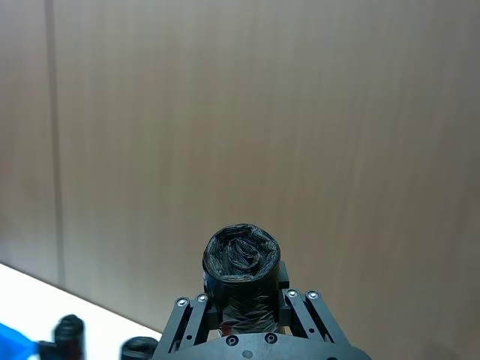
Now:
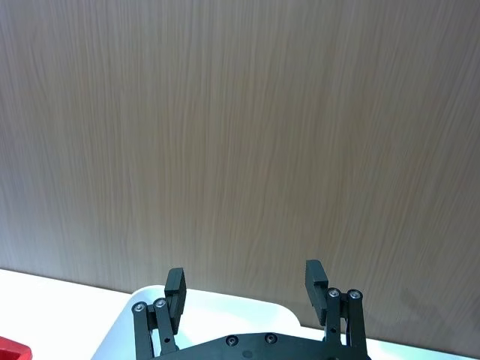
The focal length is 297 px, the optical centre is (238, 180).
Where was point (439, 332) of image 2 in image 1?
out of view
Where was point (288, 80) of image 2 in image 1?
[427, 197]
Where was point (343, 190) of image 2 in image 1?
out of view
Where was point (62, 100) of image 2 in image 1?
[215, 192]
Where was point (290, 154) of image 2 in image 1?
[424, 263]
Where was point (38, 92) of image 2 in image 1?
[197, 185]
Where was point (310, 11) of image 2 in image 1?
[454, 142]
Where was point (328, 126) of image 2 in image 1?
[468, 242]
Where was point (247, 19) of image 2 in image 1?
[391, 144]
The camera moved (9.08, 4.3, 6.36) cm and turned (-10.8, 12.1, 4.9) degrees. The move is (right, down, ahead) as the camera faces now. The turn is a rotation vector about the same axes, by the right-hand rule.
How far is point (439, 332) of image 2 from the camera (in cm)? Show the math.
Match in image 1: out of view, so can't triangulate
Depth by eye ≈ 41.0 cm
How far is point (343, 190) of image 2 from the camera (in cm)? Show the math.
Match in image 1: out of view, so can't triangulate
Depth by eye ≈ 35.6 cm
